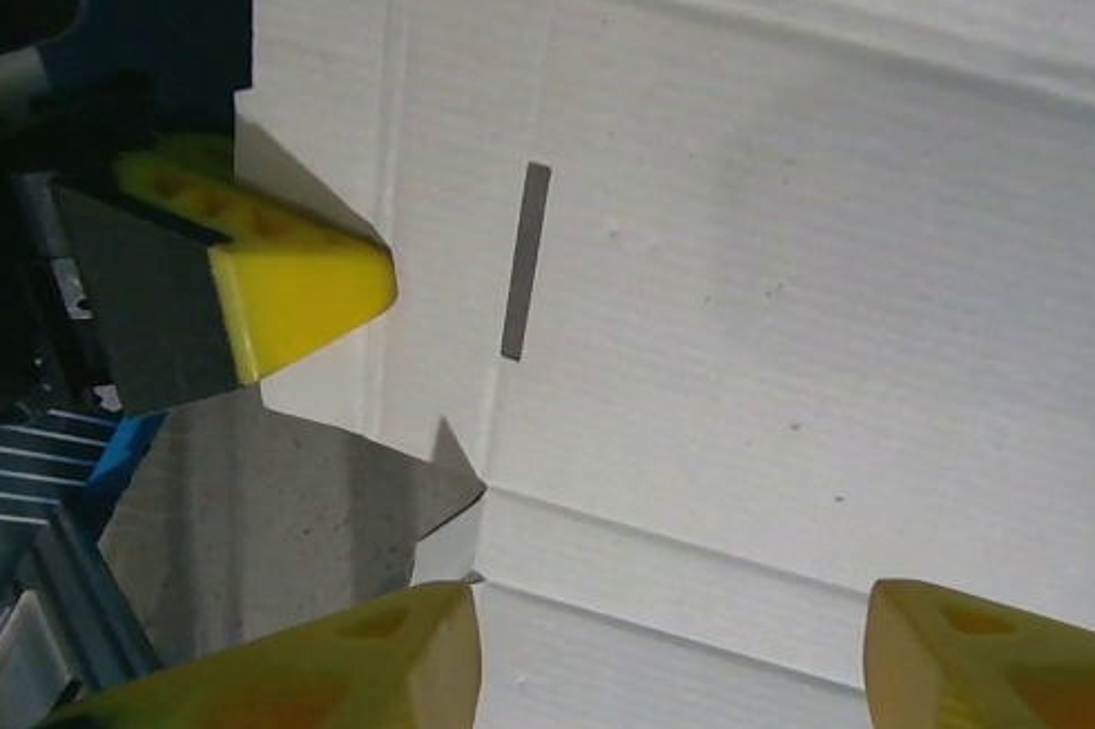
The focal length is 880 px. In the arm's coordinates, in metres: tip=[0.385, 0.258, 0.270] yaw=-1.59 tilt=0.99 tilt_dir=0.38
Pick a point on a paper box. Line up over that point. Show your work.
Paper box: at (944, 212)
Where the gripper would land: (1056, 666)
Gap right in the image ≈ 0.020 m (measured parallel to the ground, though from here the point appears left of the landing spot)
Gap up in the image ≈ 0.081 m
Image right, in the arm's axes = (cos(yaw), sin(yaw)) = (cos(-1.59), sin(-1.59)) = (-0.019, -1.000)
Image up, in the arm's axes = (-sin(yaw), cos(yaw)) = (1.000, -0.019)
Move = gap right × image right + gap up × image up = 0.020 × (-0.019, -1.000) + 0.081 × (1.000, -0.019) = (0.081, -0.022) m
Target = tip + move = (0.385, 0.258) + (0.081, -0.022) = (0.466, 0.236) m
Length of the move = √(0.081² + (-0.022)²) = 0.084 m
Lined up already (within 0.02 m)? 0.084 ≥ 0.02, so no
